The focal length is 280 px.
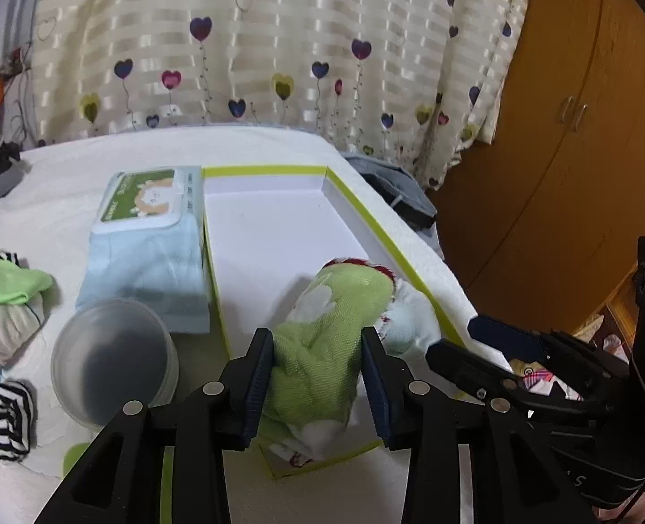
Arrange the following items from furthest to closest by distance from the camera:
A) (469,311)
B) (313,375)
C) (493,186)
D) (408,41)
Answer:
(493,186) > (408,41) > (469,311) > (313,375)

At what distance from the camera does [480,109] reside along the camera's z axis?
699 millimetres

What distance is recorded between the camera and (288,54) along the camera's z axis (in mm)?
530

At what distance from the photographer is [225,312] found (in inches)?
7.42

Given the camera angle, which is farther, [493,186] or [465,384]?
[493,186]

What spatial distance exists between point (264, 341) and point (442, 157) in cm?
94.6

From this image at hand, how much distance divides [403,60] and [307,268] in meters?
0.746

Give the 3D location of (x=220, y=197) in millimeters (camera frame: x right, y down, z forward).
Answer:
(-110, -70, 281)

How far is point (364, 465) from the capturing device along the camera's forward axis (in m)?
0.136

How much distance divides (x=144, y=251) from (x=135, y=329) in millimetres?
49

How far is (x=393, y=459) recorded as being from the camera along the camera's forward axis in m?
0.141

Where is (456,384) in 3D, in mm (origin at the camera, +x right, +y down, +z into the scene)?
(65, 58, 113)

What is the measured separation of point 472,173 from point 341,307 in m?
0.975

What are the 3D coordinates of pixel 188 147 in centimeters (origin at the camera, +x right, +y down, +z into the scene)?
(-20.1, -17.3, 35.7)

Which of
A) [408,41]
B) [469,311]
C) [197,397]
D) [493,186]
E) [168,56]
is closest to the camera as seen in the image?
[197,397]

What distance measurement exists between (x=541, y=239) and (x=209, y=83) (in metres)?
1.019

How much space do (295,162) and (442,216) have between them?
2.641 ft

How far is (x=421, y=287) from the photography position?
21.4 centimetres

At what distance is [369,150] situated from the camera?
0.851 meters

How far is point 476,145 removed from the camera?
2.671 feet

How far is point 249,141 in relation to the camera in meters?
0.409

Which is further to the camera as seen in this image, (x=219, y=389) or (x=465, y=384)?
(x=465, y=384)

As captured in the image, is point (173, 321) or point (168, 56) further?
point (168, 56)
